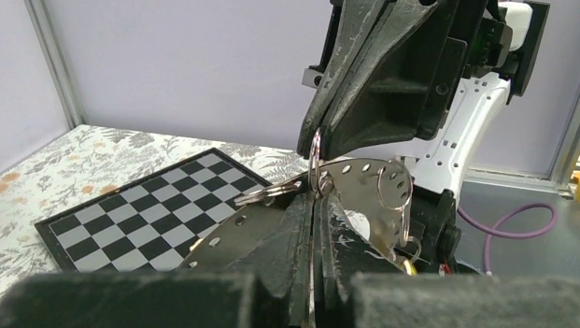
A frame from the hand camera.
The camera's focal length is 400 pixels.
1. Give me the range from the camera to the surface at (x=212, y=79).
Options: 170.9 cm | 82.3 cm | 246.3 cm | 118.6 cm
82.3 cm
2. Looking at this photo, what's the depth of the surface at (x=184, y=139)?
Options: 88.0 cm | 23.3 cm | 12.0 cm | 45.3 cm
88.0 cm
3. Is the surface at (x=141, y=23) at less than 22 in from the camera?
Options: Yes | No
No
